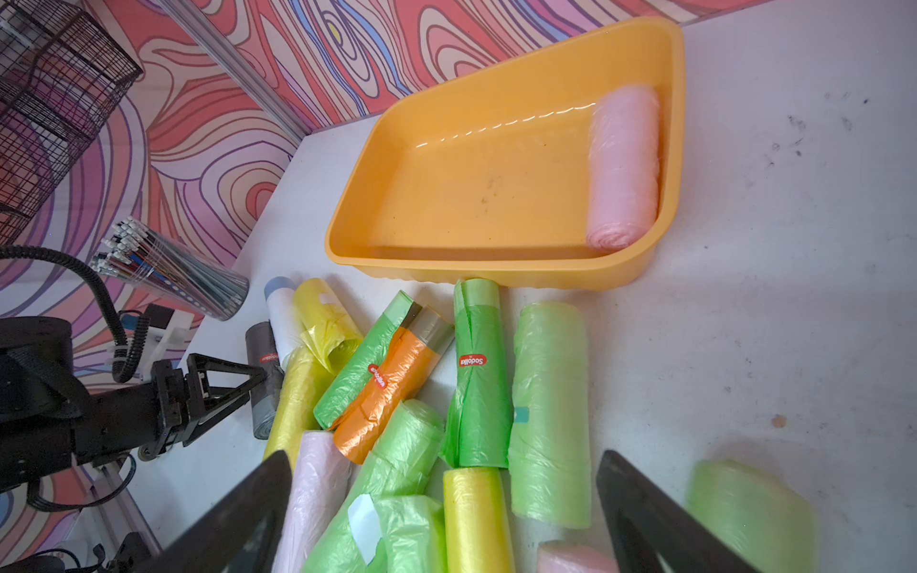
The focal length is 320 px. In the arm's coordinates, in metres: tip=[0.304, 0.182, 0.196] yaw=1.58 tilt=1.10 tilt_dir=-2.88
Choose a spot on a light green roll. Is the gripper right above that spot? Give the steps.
Light green roll: pixel (549, 440)
Going straight down, the gripper lands at: (546, 492)
Offset right in the image ≈ 0.007 m
Offset up in the image ≈ 0.027 m
Image right, in the arm's axes = (cos(yaw), sin(yaw)) = (cos(1.58), sin(1.58)) = (-0.009, 1.000)
Image up, in the arm's axes = (-sin(yaw), cos(yaw)) = (-1.000, -0.009)
Move = offset right × image right + offset up × image up = 0.007 × (-0.009, 1.000) + 0.027 × (-1.000, -0.009) = (-0.027, 0.007) m
Target = tip + move = (0.304, 0.182) + (-0.027, 0.007) = (0.277, 0.189) m
Distance to move = √((-0.027)² + 0.007²) = 0.028 m
Lined up (within 0.02 m)? 0.028 ≥ 0.02, so no
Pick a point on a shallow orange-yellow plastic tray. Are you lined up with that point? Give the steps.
Shallow orange-yellow plastic tray: pixel (466, 196)
Going straight down, the gripper lands at: (546, 492)
Offset right in the image ≈ -0.055 m
Offset up in the image ≈ 0.304 m
Image right, in the arm's axes = (cos(yaw), sin(yaw)) = (cos(1.58), sin(1.58)) = (-0.009, 1.000)
Image up, in the arm's axes = (-sin(yaw), cos(yaw)) = (-1.000, -0.009)
Move = offset right × image right + offset up × image up = -0.055 × (-0.009, 1.000) + 0.304 × (-1.000, -0.009) = (-0.304, -0.058) m
Target = tip + move = (0.304, 0.182) + (-0.304, -0.058) = (0.000, 0.124) m
Distance to move = √((-0.304)² + (-0.058)²) = 0.309 m
Lined up (within 0.02 m)? 0.309 ≥ 0.02, so no
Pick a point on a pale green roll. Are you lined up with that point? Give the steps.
Pale green roll: pixel (399, 462)
Going straight down, the gripper lands at: (546, 492)
Offset right in the image ≈ -0.112 m
Offset up in the image ≈ 0.021 m
Image right, in the arm's axes = (cos(yaw), sin(yaw)) = (cos(1.58), sin(1.58)) = (-0.009, 1.000)
Image up, in the arm's axes = (-sin(yaw), cos(yaw)) = (-1.000, -0.009)
Move = offset right × image right + offset up × image up = -0.112 × (-0.009, 1.000) + 0.021 × (-1.000, -0.009) = (-0.020, -0.112) m
Target = tip + move = (0.304, 0.182) + (-0.020, -0.112) = (0.284, 0.070) m
Distance to move = √((-0.020)² + (-0.112)²) = 0.114 m
Lined up (within 0.02 m)? 0.114 ≥ 0.02, so no
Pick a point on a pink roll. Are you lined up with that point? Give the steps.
Pink roll: pixel (625, 118)
Going straight down, the gripper lands at: (546, 492)
Offset right in the image ≈ 0.118 m
Offset up in the image ≈ 0.263 m
Image right, in the arm's axes = (cos(yaw), sin(yaw)) = (cos(1.58), sin(1.58)) = (-0.009, 1.000)
Image up, in the arm's axes = (-sin(yaw), cos(yaw)) = (-1.000, -0.009)
Move = offset right × image right + offset up × image up = 0.118 × (-0.009, 1.000) + 0.263 × (-1.000, -0.009) = (-0.264, 0.116) m
Target = tip + move = (0.304, 0.182) + (-0.264, 0.116) = (0.040, 0.298) m
Distance to move = √((-0.264)² + 0.116²) = 0.288 m
Lined up (within 0.02 m)? 0.288 ≥ 0.02, so no
